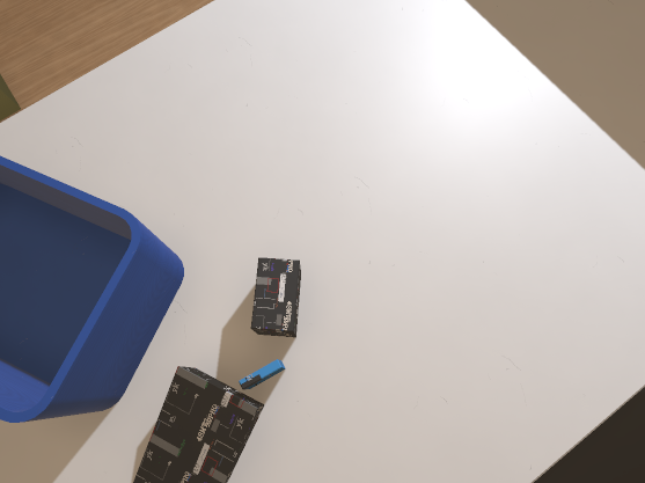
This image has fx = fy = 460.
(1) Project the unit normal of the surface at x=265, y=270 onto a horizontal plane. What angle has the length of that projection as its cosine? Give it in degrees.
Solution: 90°
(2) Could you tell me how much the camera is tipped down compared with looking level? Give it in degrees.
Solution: 73°
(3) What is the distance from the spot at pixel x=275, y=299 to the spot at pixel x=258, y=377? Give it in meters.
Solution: 0.06 m
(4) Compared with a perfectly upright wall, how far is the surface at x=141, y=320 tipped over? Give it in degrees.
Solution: 0°
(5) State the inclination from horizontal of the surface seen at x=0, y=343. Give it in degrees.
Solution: 0°
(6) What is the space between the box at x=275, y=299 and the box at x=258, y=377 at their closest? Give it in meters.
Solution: 0.02 m
